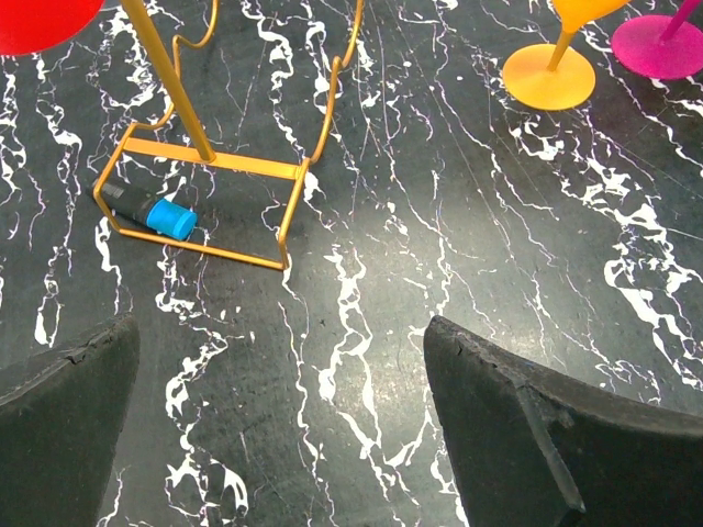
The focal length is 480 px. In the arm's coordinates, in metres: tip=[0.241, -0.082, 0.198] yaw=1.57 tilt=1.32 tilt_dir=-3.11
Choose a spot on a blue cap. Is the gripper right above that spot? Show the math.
Blue cap: pixel (171, 220)
Going straight down, the gripper lands at: (317, 413)
Error right in the image: about -0.110 m
Error up in the image: about 0.147 m
Image right, in the arm's axes = (cos(yaw), sin(yaw)) = (cos(1.57), sin(1.57)) = (0.001, 1.000)
Image up, in the arm's axes = (-sin(yaw), cos(yaw)) = (-1.000, 0.001)
Move = error right * image right + error up * image up = -0.110 * (0.001, 1.000) + 0.147 * (-1.000, 0.001) = (-0.147, -0.110) m
New position = tip + move = (0.241, -0.082) + (-0.147, -0.110) = (0.094, -0.192) m
Distance to move = sqrt((-0.147)^2 + (-0.110)^2) = 0.184 m
Lined up (within 0.02 m)? 0.184 >= 0.02, so no
